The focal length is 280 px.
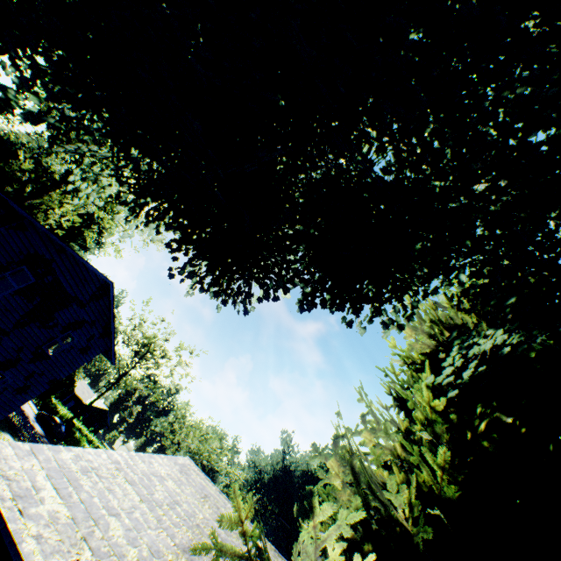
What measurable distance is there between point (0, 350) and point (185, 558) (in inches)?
643

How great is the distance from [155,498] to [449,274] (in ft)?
35.3

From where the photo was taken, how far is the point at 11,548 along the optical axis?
10.5 feet

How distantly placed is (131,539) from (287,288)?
19.2 ft

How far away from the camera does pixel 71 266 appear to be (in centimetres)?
1580

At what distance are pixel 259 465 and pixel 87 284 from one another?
227ft

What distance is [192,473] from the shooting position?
8461 mm

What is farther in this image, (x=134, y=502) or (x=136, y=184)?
(x=136, y=184)

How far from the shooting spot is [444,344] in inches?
364

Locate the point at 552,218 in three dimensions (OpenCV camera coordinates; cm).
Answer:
(747, -170, 770)

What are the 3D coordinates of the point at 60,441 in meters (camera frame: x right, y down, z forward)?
(-30.43, 22.29, 38.88)

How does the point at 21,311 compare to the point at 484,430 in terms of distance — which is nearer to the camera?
the point at 484,430

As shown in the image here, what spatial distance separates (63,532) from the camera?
366 cm

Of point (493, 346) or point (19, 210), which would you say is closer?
point (493, 346)

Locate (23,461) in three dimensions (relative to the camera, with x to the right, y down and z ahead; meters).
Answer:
(-3.90, 2.74, 4.25)

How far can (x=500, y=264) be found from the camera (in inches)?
353

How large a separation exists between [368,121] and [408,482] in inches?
368

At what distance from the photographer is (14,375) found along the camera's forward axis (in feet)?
51.6

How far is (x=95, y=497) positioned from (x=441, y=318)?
9.52 meters

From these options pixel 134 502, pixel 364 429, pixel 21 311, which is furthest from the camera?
pixel 21 311

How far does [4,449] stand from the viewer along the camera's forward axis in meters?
4.21

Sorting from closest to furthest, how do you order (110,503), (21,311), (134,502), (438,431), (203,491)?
(110,503)
(134,502)
(438,431)
(203,491)
(21,311)

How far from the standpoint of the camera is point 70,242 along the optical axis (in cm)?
4719
